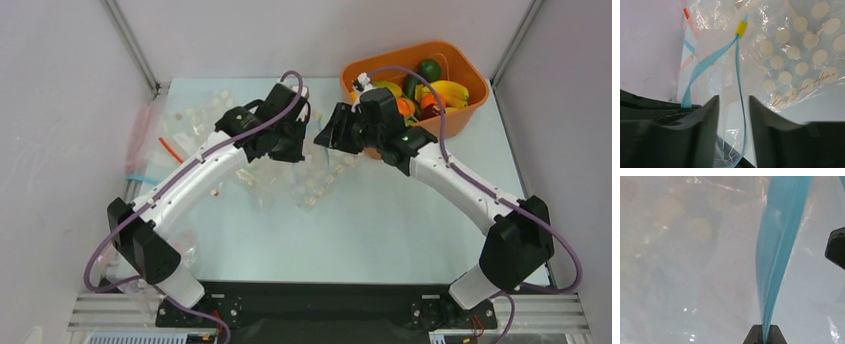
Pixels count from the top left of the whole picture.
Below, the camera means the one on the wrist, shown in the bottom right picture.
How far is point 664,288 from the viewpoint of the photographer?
1.145 ft

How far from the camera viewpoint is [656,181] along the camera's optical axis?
322 mm

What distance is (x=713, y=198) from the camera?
331 mm

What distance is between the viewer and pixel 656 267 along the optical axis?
34.3cm

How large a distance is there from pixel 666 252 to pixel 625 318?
0.295 ft

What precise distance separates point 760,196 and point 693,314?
151 mm

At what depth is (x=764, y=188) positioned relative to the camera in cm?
33.3

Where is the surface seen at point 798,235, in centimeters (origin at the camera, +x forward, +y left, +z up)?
(34.4, -7.4, 2.8)

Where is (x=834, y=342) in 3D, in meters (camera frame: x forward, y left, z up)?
(0.369, -0.128, -0.103)

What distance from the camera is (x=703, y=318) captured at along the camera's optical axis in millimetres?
357

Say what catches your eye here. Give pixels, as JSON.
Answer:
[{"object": "blue strip", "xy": [782, 221]}]

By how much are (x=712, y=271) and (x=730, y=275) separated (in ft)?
0.064

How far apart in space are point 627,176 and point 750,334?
0.247 metres

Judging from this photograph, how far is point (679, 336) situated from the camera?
0.359 metres

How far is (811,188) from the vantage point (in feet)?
1.109
